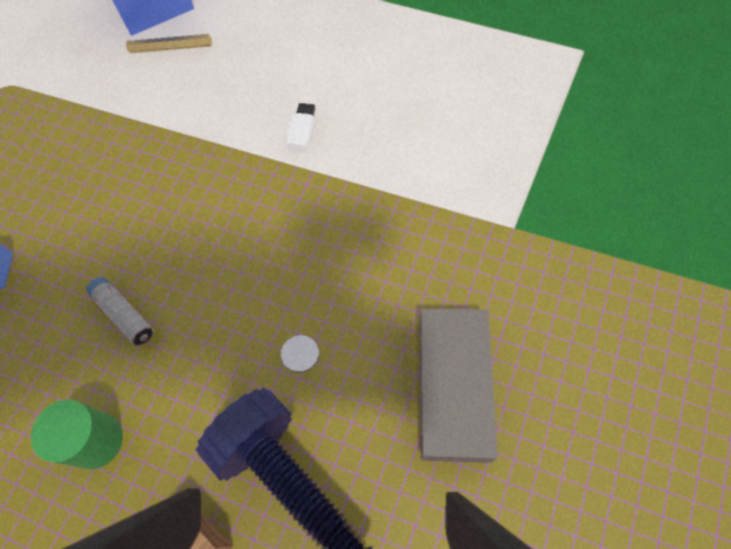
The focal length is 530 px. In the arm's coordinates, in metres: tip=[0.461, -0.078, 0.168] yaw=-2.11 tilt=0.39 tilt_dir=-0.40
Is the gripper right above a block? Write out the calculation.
Block: pixel (456, 386)
Going straight down, the gripper lands at: (352, 519)
Offset right in the picture ~ 0.056 m
Offset up in the picture ~ 0.065 m
Picture right, in the arm's axes = (cos(yaw), sin(yaw)) = (cos(-2.11), sin(-2.11)) = (-0.513, -0.858)
Picture up, in the arm's axes = (-sin(yaw), cos(yaw)) = (0.858, -0.513)
Move = offset right * picture right + offset up * picture up = 0.056 * (-0.513, -0.858) + 0.065 * (0.858, -0.513) = (0.027, -0.081) m
Target = tip + move = (0.461, -0.078) + (0.027, -0.081) = (0.488, -0.159) m
Distance to move = sqrt(0.027**2 + (-0.081)**2) = 0.085 m
Lined up (within 0.02 m)? 0.085 >= 0.02, so no
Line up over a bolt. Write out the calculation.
Bolt: pixel (292, 488)
Going straight down, the gripper lands at: (352, 519)
Offset right in the picture ~ -0.026 m
Offset up in the picture ~ 0.012 m
Picture right, in the arm's axes = (cos(yaw), sin(yaw)) = (cos(-2.11), sin(-2.11)) = (-0.513, -0.858)
Picture up, in the arm's axes = (-sin(yaw), cos(yaw)) = (0.858, -0.513)
Move = offset right * picture right + offset up * picture up = -0.026 * (-0.513, -0.858) + 0.012 * (0.858, -0.513) = (0.024, 0.016) m
Target = tip + move = (0.461, -0.078) + (0.024, 0.016) = (0.485, -0.062) m
Distance to move = sqrt(0.024**2 + 0.016**2) = 0.029 m
Lined up to begin with (within 0.02 m)? 0.029 >= 0.02, so no
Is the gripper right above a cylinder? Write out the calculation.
Cylinder: pixel (76, 436)
Going straight down, the gripper lands at: (352, 519)
Offset right in the picture ~ -0.138 m
Offset up in the picture ~ 0.038 m
Picture right, in the arm's axes = (cos(yaw), sin(yaw)) = (cos(-2.11), sin(-2.11)) = (-0.513, -0.858)
Picture up, in the arm's axes = (-sin(yaw), cos(yaw)) = (0.858, -0.513)
Move = offset right * picture right + offset up * picture up = -0.138 * (-0.513, -0.858) + 0.038 * (0.858, -0.513) = (0.103, 0.099) m
Target = tip + move = (0.461, -0.078) + (0.103, 0.099) = (0.564, 0.021) m
Distance to move = sqrt(0.103**2 + 0.099**2) = 0.143 m
Lined up (within 0.02 m)? 0.143 >= 0.02, so no
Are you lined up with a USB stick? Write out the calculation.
USB stick: pixel (301, 128)
Going straight down, the gripper lands at: (352, 519)
Offset right in the picture ~ -0.037 m
Offset up in the picture ~ 0.252 m
Picture right, in the arm's axes = (cos(yaw), sin(yaw)) = (cos(-2.11), sin(-2.11)) = (-0.513, -0.858)
Picture up, in the arm's axes = (-sin(yaw), cos(yaw)) = (0.858, -0.513)
Move = offset right * picture right + offset up * picture up = -0.037 * (-0.513, -0.858) + 0.252 * (0.858, -0.513) = (0.235, -0.098) m
Target = tip + move = (0.461, -0.078) + (0.235, -0.098) = (0.696, -0.176) m
Distance to move = sqrt(0.235**2 + (-0.098)**2) = 0.255 m
Lined up (within 0.02 m)? 0.255 >= 0.02, so no
